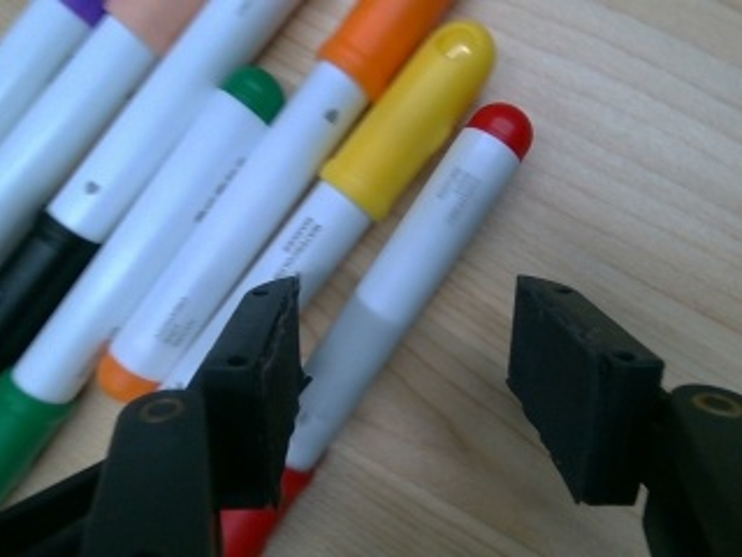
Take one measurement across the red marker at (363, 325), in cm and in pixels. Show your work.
Actual size: about 1.4 cm
Edges: (342, 311), (396, 348)
Apparent size = sqrt((396 - 342)^2 + (348 - 311)^2) = 65 px
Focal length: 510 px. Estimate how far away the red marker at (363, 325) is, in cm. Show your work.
Depth = focal length * actual size / apparent size = 510 * 1.4 / 65 = 11.0 cm
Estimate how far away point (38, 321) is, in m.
0.12
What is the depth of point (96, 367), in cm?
11.7
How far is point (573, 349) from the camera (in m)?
0.07
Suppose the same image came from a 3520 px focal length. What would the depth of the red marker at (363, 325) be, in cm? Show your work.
Depth = focal length * actual size / apparent size = 3520 * 1.4 / 65 = 75.8 cm
